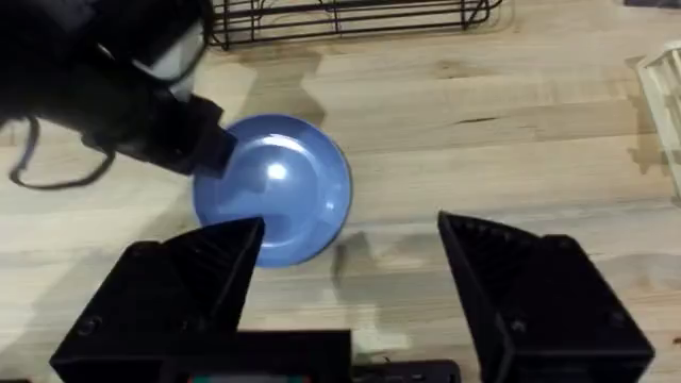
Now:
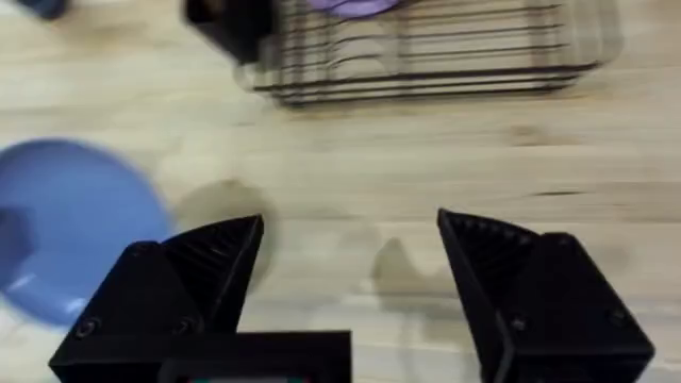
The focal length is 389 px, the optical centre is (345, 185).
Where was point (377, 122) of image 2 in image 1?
[310, 61]
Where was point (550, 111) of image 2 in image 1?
[470, 45]
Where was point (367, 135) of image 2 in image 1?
[301, 74]
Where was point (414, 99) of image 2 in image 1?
[345, 38]
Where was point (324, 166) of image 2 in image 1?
[259, 106]
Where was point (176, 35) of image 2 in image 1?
out of view
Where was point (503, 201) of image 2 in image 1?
[432, 130]
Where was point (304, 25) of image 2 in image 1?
out of view
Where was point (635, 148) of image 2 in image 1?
[542, 76]
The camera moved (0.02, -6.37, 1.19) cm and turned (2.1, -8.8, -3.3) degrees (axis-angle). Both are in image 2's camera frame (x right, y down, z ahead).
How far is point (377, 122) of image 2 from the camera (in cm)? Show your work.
Same point in image 1: (310, 61)
Lens distortion: small
Without the rotation = (310, 61) rotated by (-2.1, 8.8, 3.3) degrees = (377, 77)
Parallax in y = 77 - 122 = -45 px
Pixels from centre = 77 - 185 = -108 px
Depth = (focal length · move down - pixels from centre · move ahead) / parallax = (389 · (-6.37) - (-108) · 1.19) / (-45) = (-2477.93 - (-128.52)) / (-45) = -2349.41 / (-45) = 52.2 cm
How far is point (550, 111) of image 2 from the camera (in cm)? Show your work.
Same point in image 1: (470, 45)
Lens distortion: small
Without the rotation = (470, 45) rotated by (-2.1, 8.8, 3.3) degrees = (546, 62)
Parallax in y = 62 - 111 = -49 px
Pixels from centre = 62 - 185 = -123 px
Depth = (focal length · move down - pixels from centre · move ahead) / parallax = (389 · (-6.37) - (-123) · 1.19) / (-49) = (-2477.93 - (-146.37)) / (-49) = -2331.56 / (-49) = 47.6 cm
